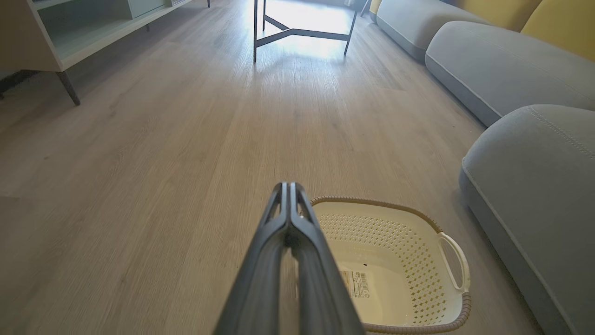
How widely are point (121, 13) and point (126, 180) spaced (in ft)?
3.236

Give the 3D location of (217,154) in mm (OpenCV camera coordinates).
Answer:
(-262, -21, 769)

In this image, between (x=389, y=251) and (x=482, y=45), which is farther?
(x=482, y=45)

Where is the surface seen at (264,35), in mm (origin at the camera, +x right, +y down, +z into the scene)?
(-237, -960, 1729)

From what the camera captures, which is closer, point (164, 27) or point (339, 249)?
point (339, 249)

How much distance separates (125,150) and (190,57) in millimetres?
805

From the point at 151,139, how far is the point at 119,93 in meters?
0.389

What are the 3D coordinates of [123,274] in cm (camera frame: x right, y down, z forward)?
(-36.7, 24.5, 47.4)

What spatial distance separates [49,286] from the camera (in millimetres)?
439

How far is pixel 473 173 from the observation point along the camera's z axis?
2.046ft

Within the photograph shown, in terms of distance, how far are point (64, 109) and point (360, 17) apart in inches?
111.79

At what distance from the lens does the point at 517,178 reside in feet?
1.659

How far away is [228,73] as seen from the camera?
1.214 m

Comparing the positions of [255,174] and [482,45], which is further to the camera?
[482,45]

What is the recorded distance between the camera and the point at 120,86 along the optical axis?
1014 millimetres

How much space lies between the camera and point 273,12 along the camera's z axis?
2338mm

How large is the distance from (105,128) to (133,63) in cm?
58.3

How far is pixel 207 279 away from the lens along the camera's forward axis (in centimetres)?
48.5

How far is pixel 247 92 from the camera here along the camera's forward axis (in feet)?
3.578

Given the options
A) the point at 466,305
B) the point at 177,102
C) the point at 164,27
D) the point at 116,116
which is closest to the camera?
the point at 466,305

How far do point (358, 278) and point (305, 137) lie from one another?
0.529m

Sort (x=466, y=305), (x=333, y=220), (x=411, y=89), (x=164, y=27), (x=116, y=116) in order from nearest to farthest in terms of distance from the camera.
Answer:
(x=466, y=305), (x=333, y=220), (x=116, y=116), (x=411, y=89), (x=164, y=27)

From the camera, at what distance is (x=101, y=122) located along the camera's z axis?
0.821 meters
